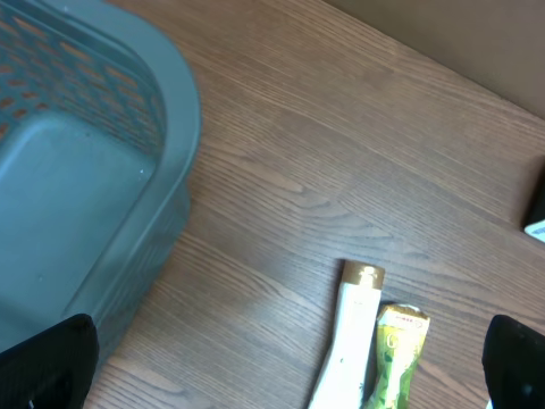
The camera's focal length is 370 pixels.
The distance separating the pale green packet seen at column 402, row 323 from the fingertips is 14 in.
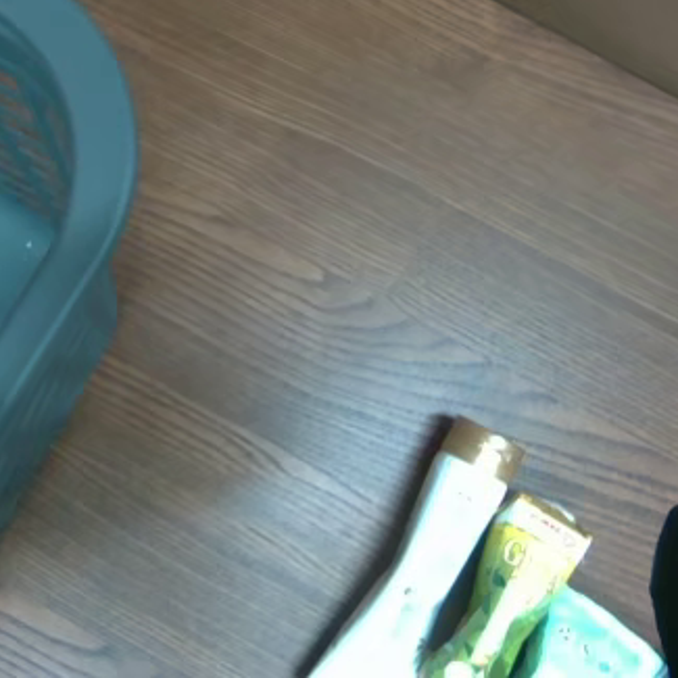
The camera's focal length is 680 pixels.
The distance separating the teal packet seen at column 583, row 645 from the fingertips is 17 in.
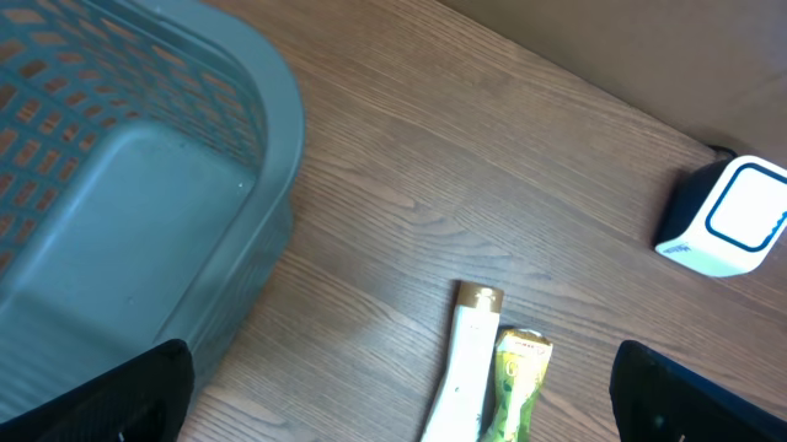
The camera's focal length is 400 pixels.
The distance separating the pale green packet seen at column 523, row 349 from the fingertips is 14 in.
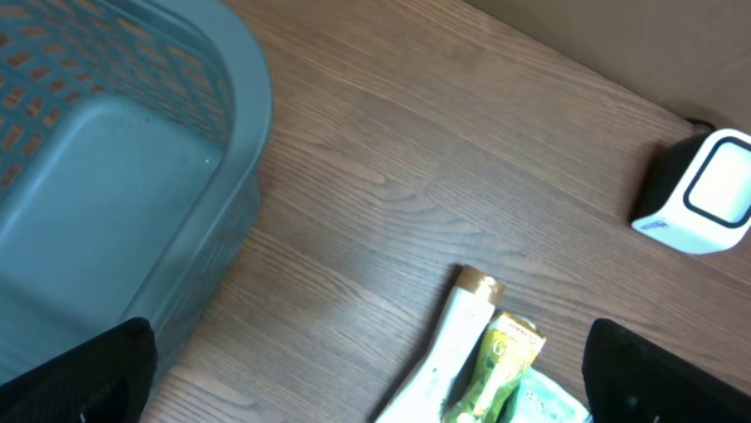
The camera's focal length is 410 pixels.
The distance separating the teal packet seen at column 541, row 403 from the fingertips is 17 in.
